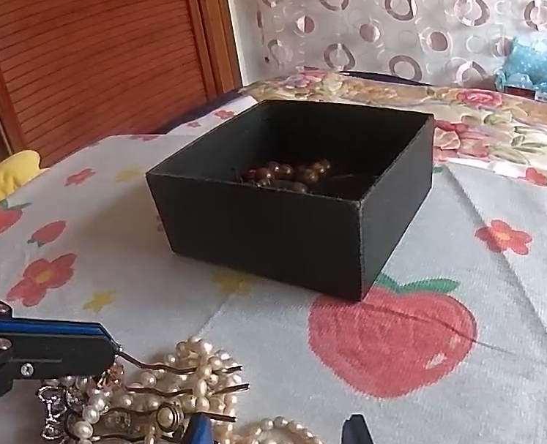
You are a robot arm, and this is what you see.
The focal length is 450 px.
- Need depth of the point at 25,213 from the camera.
(1) 22.7 centimetres (2) 13.5 centimetres (3) 38.2 centimetres
- 3
- Find the real distance, not the image one, between the point at 4,275 and the point at 321,418.
(1) 26.1 centimetres (2) 13.5 centimetres
- 1
- What's the straight distance from the point at 302,216 over to the point at 438,54?
(1) 431.9 centimetres (2) 2045.0 centimetres (3) 939.8 centimetres (4) 198.5 centimetres
- 4
- Is the point at 321,418 out past 8 centimetres from the camera?
(1) Yes (2) No
- 1
- The point at 438,54: less than 380 centimetres from camera?
(1) Yes (2) No
- 1
- I want to know how far the point at 464,131 is from the camera.
(1) 53.1 centimetres (2) 107.7 centimetres
- 2
